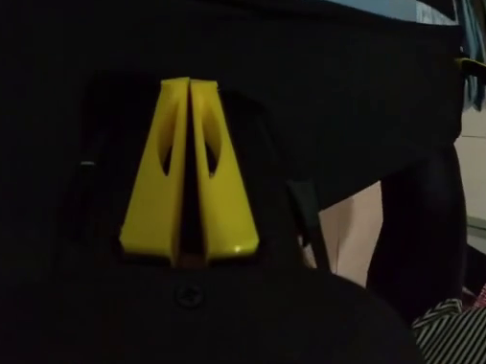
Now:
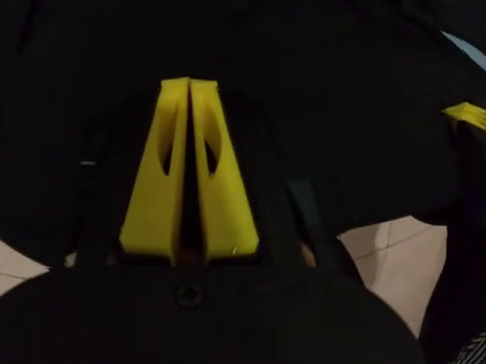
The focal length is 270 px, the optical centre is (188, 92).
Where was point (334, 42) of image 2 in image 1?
[106, 74]
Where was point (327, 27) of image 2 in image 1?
[91, 58]
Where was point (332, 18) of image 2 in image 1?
[98, 43]
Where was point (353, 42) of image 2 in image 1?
[142, 62]
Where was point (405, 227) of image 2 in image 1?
hidden
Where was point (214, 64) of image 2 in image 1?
out of view
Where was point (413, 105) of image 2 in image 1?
[272, 108]
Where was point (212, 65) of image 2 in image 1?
out of view
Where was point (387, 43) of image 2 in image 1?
[212, 41]
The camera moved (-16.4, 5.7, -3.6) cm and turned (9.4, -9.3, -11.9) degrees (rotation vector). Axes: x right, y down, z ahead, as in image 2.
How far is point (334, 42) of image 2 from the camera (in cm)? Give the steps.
Same point in image 1: (106, 74)
Lens distortion: too large to triangulate
Estimated depth ~ 23.0 cm
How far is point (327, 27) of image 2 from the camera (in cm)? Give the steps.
Same point in image 1: (91, 58)
Lens distortion: too large to triangulate
Estimated depth ~ 22.8 cm
